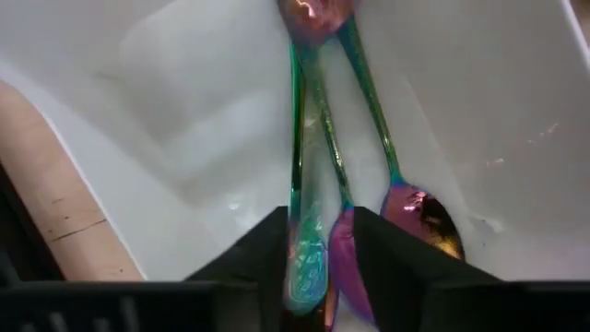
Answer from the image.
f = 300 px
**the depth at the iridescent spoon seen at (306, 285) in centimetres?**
Roughly 13.9 cm.

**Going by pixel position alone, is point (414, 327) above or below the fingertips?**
Below.

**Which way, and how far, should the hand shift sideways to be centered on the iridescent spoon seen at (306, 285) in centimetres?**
0.6 cm to the left.

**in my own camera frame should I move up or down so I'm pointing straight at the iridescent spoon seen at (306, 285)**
Down.

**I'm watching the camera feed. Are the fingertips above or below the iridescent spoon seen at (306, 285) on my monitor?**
Above.

